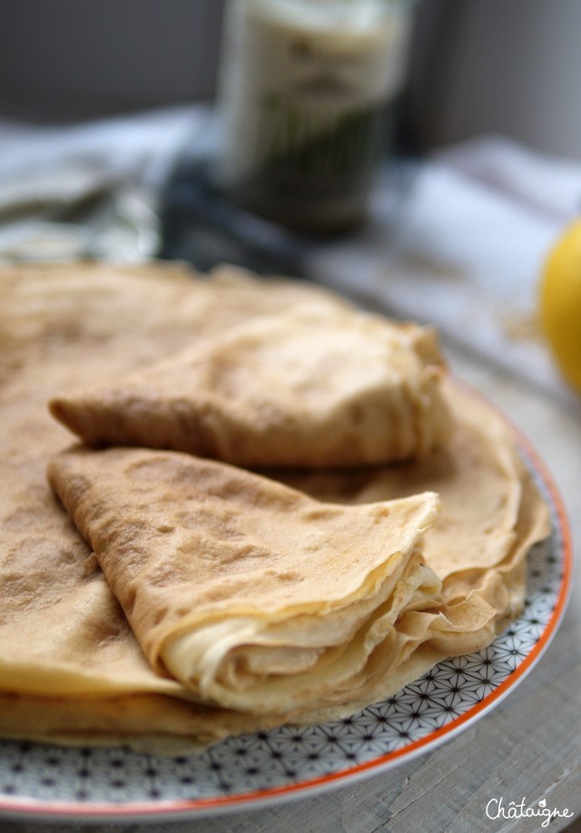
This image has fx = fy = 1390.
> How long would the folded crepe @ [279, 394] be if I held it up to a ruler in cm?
12.5 cm
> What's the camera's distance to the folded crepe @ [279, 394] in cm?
44.7 cm
